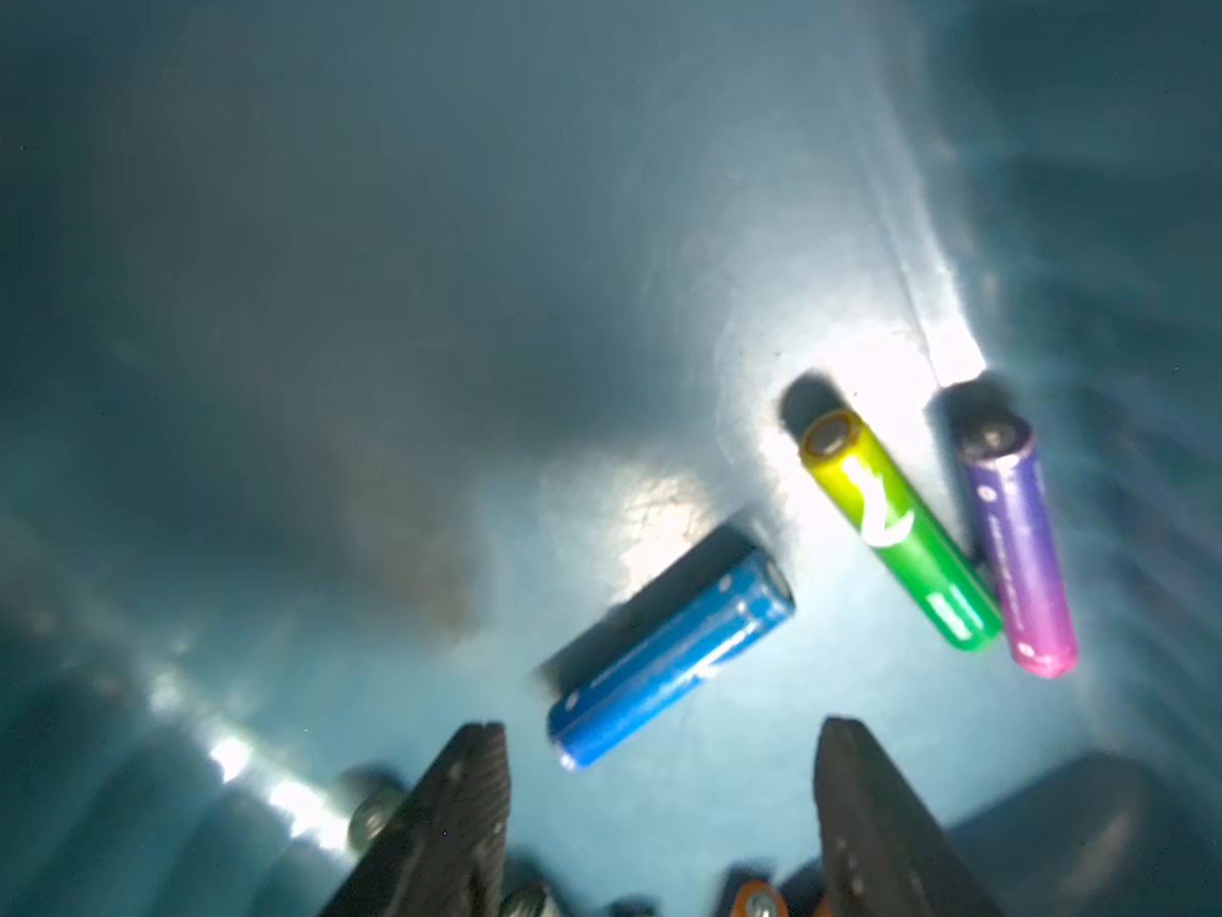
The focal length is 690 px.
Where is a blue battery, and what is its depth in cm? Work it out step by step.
Pixel: (743, 606)
Edge pixels: (556, 749), (780, 576)
Size in the image = sqrt((780 - 556)^2 + (749 - 576)^2) = 283 px
True size: about 4.4 cm
Distance from the camera = focal length * true size / size in the image = 690 * 4.4 / 283 = 10.7 cm
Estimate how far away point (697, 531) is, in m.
0.103
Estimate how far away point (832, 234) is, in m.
0.087
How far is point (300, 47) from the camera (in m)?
0.075
